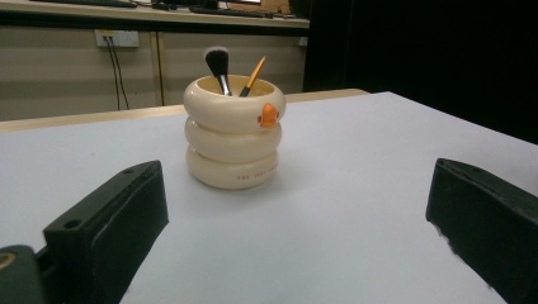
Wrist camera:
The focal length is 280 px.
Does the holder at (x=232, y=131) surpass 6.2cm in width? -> Yep.
